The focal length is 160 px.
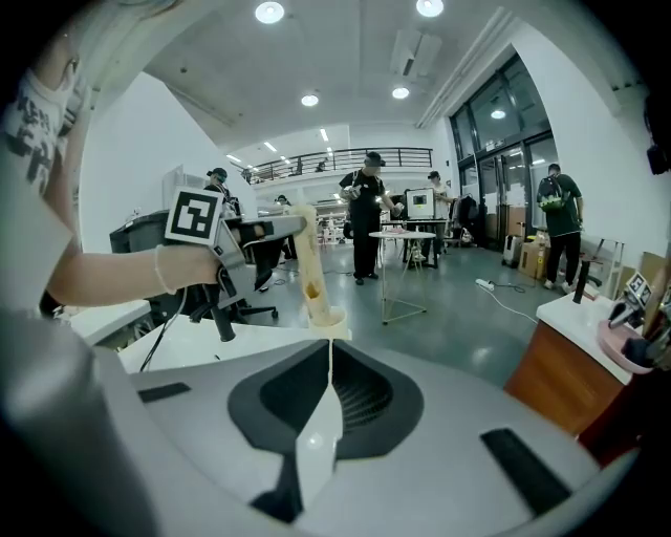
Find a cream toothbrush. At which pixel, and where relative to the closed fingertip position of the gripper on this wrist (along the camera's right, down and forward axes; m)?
(309, 276), offset (-0.036, -0.029, 0.176)

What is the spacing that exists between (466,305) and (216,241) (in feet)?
5.685

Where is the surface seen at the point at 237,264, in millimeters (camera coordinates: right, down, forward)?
(-127, 2, 190)

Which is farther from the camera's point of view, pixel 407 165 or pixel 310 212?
pixel 407 165

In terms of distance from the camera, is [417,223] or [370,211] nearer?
[370,211]

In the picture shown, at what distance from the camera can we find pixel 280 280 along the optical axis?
7.825 feet

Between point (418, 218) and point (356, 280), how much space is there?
1.346 meters

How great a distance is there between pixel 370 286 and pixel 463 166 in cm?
501.7

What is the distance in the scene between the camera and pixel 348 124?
507.7cm

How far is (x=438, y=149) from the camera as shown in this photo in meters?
4.154

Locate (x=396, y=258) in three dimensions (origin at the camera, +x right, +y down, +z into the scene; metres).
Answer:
(1.302, -0.095, 3.094)

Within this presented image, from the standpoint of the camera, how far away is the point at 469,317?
100.4 cm

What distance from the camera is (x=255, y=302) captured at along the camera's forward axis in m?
1.658

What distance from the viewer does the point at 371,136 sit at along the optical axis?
5.162 meters

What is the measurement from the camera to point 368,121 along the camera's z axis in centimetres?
484.7

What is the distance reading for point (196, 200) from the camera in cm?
14.3

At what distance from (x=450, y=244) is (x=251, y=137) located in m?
8.629

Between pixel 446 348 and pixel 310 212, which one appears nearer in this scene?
pixel 310 212
